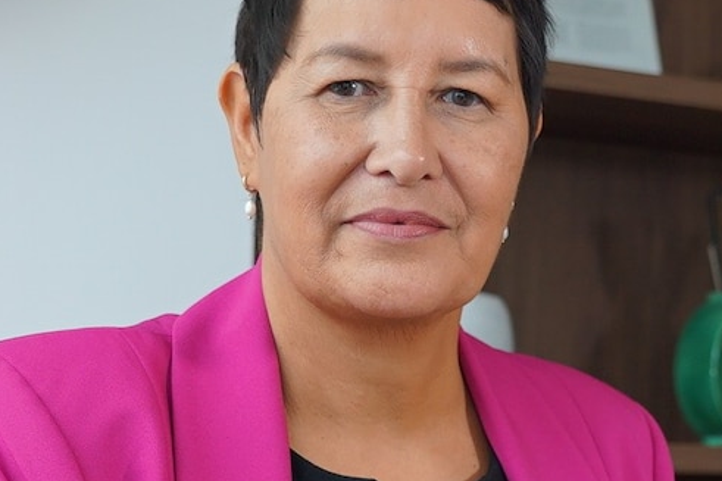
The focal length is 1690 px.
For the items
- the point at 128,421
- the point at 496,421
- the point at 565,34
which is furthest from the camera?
the point at 565,34

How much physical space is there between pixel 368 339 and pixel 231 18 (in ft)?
1.82

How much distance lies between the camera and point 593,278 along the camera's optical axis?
2.58 metres

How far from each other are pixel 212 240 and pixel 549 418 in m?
0.45

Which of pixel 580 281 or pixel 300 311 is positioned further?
pixel 580 281

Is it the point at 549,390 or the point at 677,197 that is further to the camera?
the point at 677,197

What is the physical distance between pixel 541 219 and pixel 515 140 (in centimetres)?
108

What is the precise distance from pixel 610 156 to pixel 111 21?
102cm

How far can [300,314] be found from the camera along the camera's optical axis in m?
1.49

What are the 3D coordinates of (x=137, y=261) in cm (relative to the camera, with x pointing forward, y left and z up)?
(183, 24, -2)

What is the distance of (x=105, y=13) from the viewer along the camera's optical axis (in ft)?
6.00

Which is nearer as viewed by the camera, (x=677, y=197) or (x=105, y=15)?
(x=105, y=15)

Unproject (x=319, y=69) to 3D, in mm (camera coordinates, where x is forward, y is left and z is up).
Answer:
(1415, 34, 142)

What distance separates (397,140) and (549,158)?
1.20 m

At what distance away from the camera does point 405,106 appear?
140 centimetres

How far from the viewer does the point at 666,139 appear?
253cm

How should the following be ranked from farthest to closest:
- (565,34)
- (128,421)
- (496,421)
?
(565,34) > (496,421) > (128,421)

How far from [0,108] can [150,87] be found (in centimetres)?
17

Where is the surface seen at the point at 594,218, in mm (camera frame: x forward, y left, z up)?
(2590, -359, 34)

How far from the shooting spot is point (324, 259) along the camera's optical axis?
4.65 ft

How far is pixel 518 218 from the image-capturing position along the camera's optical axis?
254 cm

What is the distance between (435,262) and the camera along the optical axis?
4.65 ft

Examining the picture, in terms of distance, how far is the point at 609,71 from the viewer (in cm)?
221
